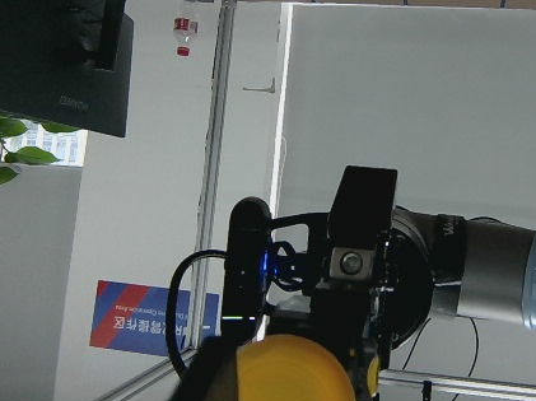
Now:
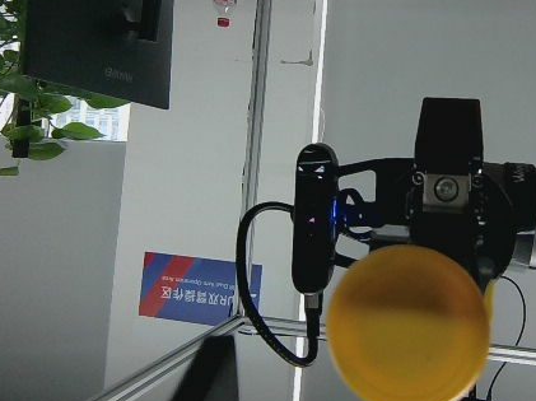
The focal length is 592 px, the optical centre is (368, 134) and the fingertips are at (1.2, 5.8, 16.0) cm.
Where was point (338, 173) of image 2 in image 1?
[271, 226]
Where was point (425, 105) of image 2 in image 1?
[346, 174]
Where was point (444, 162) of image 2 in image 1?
[356, 232]
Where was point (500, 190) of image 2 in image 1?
[420, 250]
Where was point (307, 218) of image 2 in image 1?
[238, 270]
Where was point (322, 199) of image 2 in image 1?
[253, 253]
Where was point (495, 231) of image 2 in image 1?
[412, 289]
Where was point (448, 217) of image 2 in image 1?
[348, 292]
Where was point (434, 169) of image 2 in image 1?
[343, 242]
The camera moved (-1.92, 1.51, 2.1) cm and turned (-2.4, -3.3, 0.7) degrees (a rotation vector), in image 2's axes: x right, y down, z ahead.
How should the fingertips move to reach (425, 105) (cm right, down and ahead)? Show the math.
In image 1: (346, 174)
Lens distortion: small
Without the rotation = (346, 174) rotated by (2.4, 3.3, -0.7) degrees = (380, 149)
Parallax in x = 380 - 425 = -45 px
Pixels from centre = 380 - 368 = 12 px
Depth = (focal length * move right - pixels from centre * move ahead) / parallax = (592 * (-1.92) - 12 * 2.1) / (-45) = (-1136.64 - 25.2) / (-45) = -1161.84 / (-45) = 25.8 cm
Right of the camera = (x - centre x) * depth / focal length = (425 - 368) * 25.8 / 592 = 2.5 cm
Down from the camera = (y - centre y) * depth / focal length = (105 - 134) * 25.8 / 592 = -1.3 cm
Offset = (right, down, depth) - fingertips = (2.5, -1.3, 25.8) - (1.2, 5.8, 16.0) = (1.3, -7.1, 9.8) cm
If I closed now, would that point be between the fingertips? no
